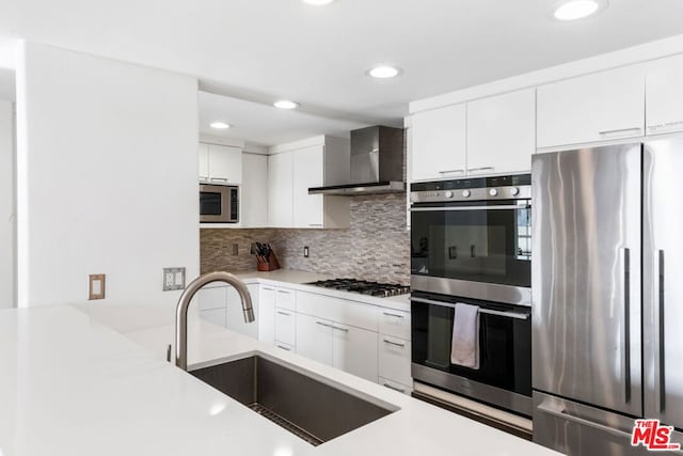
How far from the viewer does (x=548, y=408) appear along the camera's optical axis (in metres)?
2.12

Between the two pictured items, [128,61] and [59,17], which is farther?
[128,61]

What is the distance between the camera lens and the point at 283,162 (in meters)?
4.40

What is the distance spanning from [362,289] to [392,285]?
0.39 m

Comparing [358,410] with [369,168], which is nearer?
[358,410]

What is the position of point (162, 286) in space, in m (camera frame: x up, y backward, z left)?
(-0.30, -2.22, 0.91)

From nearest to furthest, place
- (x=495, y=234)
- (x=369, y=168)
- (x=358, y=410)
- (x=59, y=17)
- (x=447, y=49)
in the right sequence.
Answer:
(x=358, y=410), (x=59, y=17), (x=447, y=49), (x=495, y=234), (x=369, y=168)

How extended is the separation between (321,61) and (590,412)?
205cm

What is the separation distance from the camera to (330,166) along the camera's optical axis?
13.1 ft

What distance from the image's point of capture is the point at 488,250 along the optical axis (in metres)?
2.40

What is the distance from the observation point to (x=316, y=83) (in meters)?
2.44

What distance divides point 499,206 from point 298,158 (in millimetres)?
2314

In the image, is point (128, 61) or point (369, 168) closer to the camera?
point (128, 61)

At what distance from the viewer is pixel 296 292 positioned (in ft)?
12.4

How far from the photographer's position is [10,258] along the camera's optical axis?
2.76 m

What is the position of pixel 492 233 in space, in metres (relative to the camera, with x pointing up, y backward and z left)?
(-0.03, -2.38, -0.82)

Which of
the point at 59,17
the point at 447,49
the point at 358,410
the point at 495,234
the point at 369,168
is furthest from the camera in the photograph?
the point at 369,168

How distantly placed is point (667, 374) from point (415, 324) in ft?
4.19

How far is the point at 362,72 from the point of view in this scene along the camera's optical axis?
2.25m

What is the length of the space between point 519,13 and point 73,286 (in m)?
2.16

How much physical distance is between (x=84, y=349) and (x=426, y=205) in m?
2.00

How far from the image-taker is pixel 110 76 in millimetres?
2068

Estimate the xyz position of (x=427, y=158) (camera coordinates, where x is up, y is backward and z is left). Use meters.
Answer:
(0.43, -2.72, -0.53)
